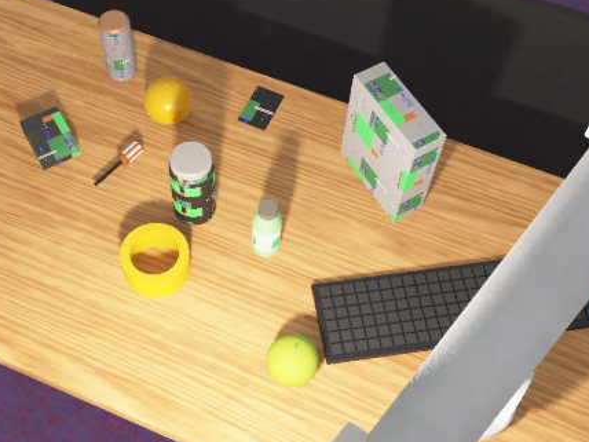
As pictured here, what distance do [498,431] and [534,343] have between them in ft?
2.07

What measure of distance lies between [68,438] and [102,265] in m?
0.90

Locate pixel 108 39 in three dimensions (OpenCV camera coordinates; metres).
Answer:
(-0.315, -0.307, 1.455)

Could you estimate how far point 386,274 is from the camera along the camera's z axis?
137.3 cm

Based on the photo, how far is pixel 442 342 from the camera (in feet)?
2.24

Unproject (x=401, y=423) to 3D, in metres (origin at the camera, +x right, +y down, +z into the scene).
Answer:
(0.081, 0.154, 0.668)

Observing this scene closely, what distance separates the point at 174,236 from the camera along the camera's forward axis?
134.7cm

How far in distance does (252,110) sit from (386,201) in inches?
11.72

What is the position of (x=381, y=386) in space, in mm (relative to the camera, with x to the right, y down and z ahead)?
(129, 244, 1294)

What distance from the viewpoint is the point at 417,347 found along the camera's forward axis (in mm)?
1313

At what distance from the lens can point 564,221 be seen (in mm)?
654

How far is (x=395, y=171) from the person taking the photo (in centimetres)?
134.6

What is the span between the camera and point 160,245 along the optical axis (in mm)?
1390

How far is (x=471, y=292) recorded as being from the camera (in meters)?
1.36

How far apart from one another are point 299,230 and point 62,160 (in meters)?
0.42

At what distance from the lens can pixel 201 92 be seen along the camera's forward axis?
1.55 m
